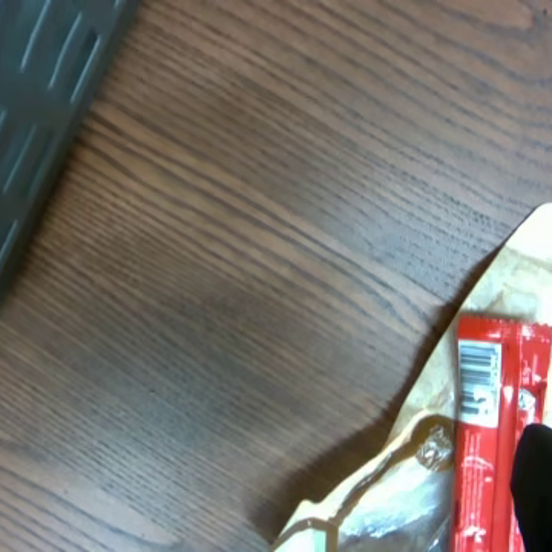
**Question:** Along the approach axis only, how far from the fingertips to the red stick pack, in inches?
**Answer:** 3.6

**Question:** Give the horizontal offset in the image from the fingertips to the red stick pack. Use inches. Positive means right.
**Answer:** +4.0

